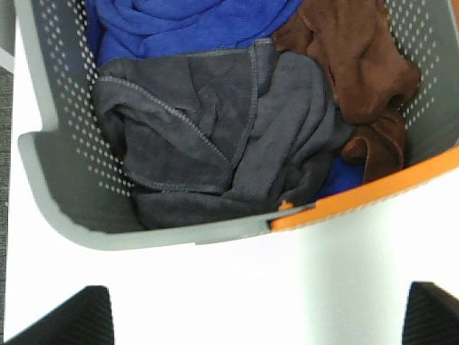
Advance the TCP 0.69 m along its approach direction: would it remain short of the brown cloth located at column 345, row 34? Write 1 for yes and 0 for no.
0
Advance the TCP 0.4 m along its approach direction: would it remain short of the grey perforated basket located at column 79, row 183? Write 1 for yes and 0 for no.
0
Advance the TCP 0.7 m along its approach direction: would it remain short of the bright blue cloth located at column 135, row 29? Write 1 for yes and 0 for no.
0
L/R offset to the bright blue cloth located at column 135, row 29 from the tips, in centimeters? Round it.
Left by 10 cm.
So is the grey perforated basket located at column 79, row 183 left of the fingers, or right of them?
Left.
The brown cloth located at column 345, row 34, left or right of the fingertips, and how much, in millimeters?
Right by 76 mm.
